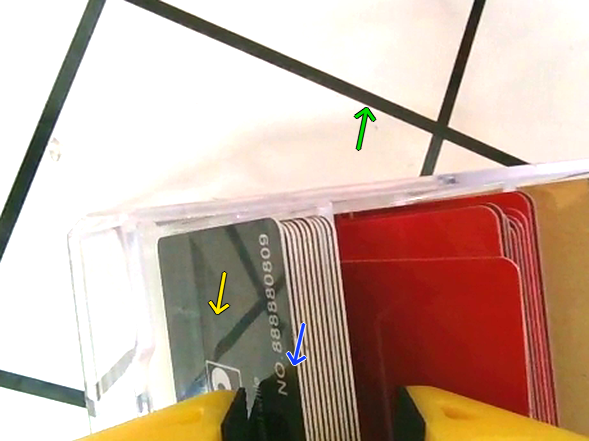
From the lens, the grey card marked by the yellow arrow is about 10.0 centimeters away.
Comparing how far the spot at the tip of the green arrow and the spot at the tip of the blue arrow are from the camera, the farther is the spot at the tip of the green arrow.
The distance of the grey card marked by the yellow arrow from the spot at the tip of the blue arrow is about 2.6 centimeters.
